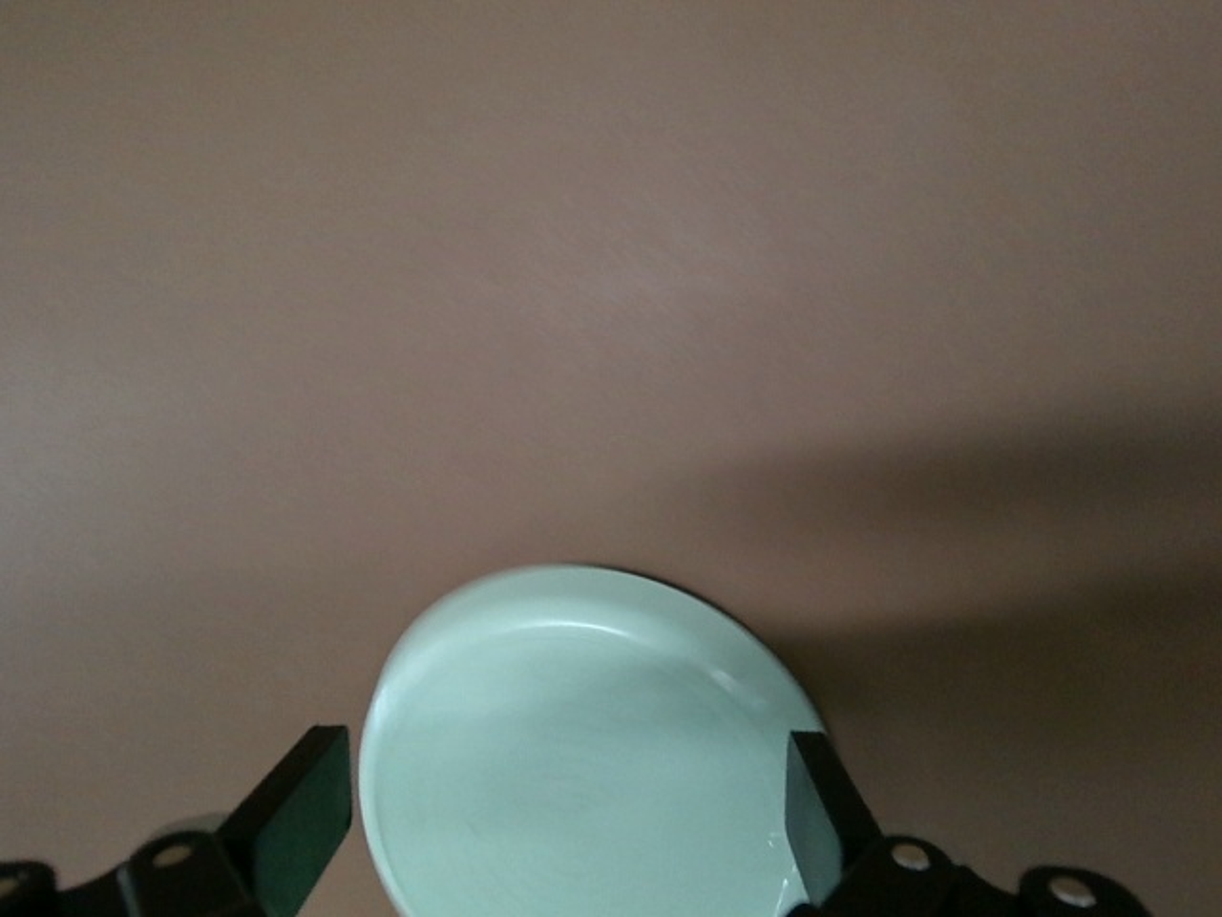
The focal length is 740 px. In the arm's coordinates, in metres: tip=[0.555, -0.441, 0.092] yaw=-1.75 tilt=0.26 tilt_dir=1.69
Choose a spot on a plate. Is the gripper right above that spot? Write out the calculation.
Plate: at (575, 744)
Going straight down, the gripper lands at: (647, 614)
Offset right in the image ≈ -0.026 m
Offset up in the image ≈ -0.047 m
Image right, in the arm's axes = (cos(yaw), sin(yaw)) = (cos(-1.75), sin(-1.75)) = (-0.178, -0.984)
Image up, in the arm's axes = (-sin(yaw), cos(yaw)) = (0.984, -0.178)
Move = offset right × image right + offset up × image up = -0.026 × (-0.178, -0.984) + (-0.047) × (0.984, -0.178) = (-0.042, 0.034) m
Target = tip + move = (0.555, -0.441) + (-0.042, 0.034) = (0.513, -0.407) m
Distance to move = √((-0.042)² + 0.034²) = 0.054 m
Lined up (within 0.02 m)? 0.054 ≥ 0.02, so no
